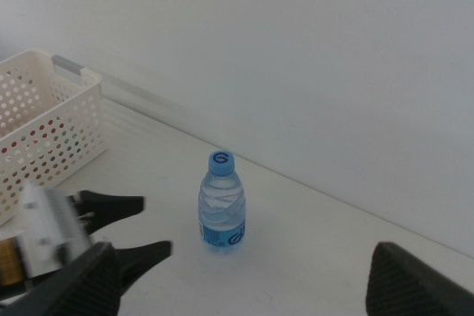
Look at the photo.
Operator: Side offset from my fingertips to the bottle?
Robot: 0.3 inches to the left.
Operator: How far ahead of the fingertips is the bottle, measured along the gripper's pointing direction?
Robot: 14.3 inches.
